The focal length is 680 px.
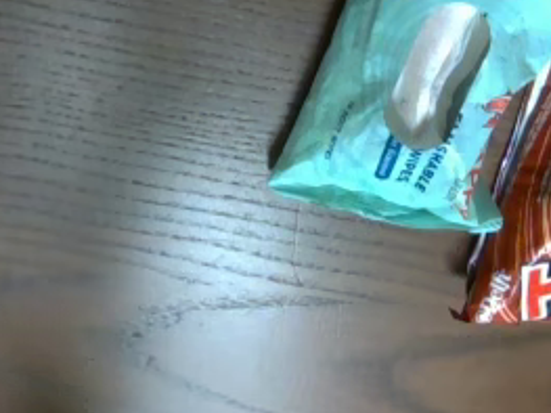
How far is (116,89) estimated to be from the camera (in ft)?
0.75

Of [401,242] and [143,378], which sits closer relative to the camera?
[401,242]

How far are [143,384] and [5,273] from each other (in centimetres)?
8.1

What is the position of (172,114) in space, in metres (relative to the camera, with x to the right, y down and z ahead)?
(-0.036, -0.032, 0.235)

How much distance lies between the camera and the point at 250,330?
293 mm

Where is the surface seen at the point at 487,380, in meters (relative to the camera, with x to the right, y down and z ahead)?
(0.095, 0.078, 0.318)

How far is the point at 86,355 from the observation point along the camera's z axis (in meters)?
0.30

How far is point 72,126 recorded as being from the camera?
0.774ft

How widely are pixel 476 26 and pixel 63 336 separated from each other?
20.7cm

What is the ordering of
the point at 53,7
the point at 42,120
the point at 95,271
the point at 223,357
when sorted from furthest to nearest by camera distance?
the point at 223,357 → the point at 95,271 → the point at 42,120 → the point at 53,7

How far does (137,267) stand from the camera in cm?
27.2

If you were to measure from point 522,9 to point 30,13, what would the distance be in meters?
0.15

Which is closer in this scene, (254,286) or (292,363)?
(254,286)

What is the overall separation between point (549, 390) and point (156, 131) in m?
0.22

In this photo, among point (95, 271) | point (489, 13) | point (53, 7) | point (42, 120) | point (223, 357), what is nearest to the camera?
point (489, 13)

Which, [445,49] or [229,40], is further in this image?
[229,40]

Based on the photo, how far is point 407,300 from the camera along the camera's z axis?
28.9 cm

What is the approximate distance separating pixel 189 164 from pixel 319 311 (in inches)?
3.45

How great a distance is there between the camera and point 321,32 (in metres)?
0.22

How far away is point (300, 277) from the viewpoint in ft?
0.92

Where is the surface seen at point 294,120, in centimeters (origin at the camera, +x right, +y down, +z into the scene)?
(0.6, -3.1, 23.9)

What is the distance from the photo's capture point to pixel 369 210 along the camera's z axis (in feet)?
0.76

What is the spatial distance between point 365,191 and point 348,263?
6.1 centimetres
